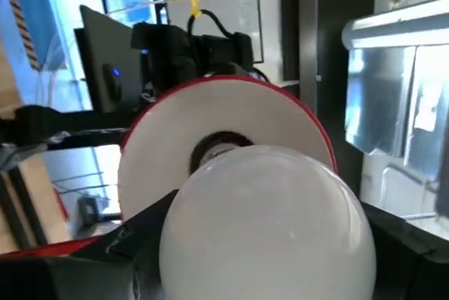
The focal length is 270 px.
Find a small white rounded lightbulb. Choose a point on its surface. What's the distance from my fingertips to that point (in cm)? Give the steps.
Where the fingertips would meet: at (257, 199), depth ≈ 10.9 cm
Small white rounded lightbulb: at (268, 244), depth ≈ 6.5 cm
Forward = object depth - fingertip depth = 6.5 - 10.9 = -4.4 cm
Right of the fingertips ≈ -0.2 cm
Down from the fingertips ≈ 0.3 cm
Distance = √(forward² + right² + down²) = √((-4.4)² + (-0.2)² + 0.3²) = 4.4 cm
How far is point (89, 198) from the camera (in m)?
2.466
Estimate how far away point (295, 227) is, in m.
0.066
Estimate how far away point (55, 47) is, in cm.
223.4
